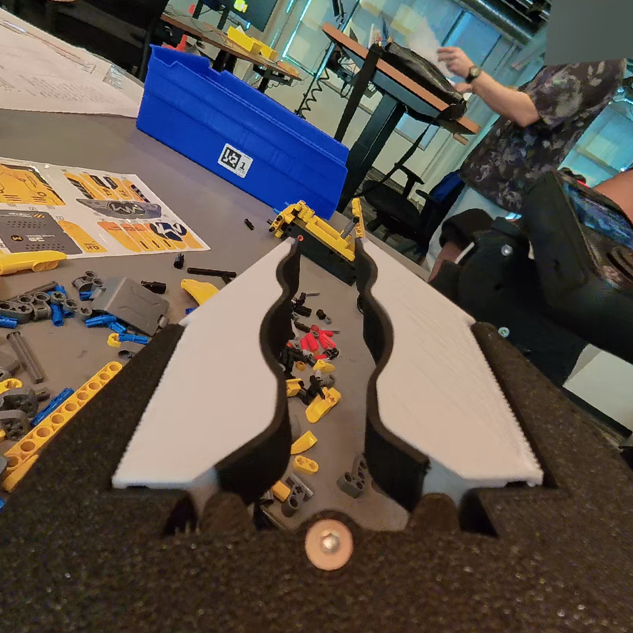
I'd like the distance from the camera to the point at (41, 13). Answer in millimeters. 1652 mm
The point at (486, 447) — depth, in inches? 2.7 in
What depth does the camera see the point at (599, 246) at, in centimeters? 13.9 cm
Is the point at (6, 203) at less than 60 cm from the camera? yes
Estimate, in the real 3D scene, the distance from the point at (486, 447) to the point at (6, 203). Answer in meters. 0.342 m
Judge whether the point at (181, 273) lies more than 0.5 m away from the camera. no
